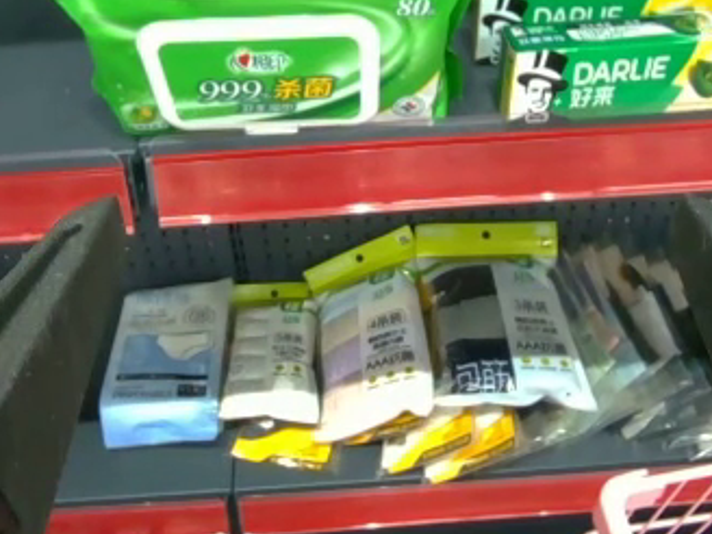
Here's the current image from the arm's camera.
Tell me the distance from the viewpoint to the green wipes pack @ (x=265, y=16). ~33 centimetres
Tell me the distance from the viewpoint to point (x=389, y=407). ~69 centimetres
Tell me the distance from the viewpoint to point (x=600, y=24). ~40 centimetres
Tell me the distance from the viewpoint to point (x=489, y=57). ~44 centimetres
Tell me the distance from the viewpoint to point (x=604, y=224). ~85 centimetres
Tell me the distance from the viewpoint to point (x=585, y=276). ~81 centimetres
